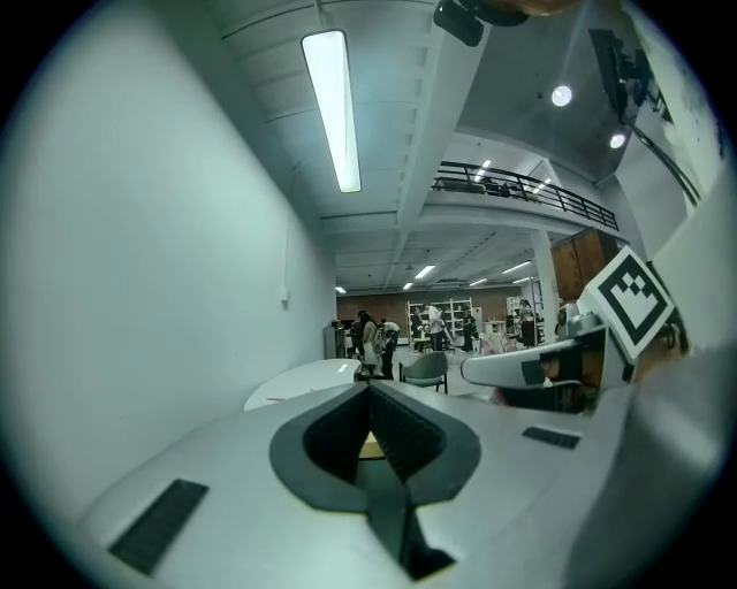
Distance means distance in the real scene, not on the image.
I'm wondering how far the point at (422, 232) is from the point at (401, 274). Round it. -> roughly 1.9 metres
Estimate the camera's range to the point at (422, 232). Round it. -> 3.0 metres.
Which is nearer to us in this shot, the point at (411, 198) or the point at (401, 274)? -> The point at (411, 198), it seems.
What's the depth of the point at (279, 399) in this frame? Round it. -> About 0.7 metres from the camera.
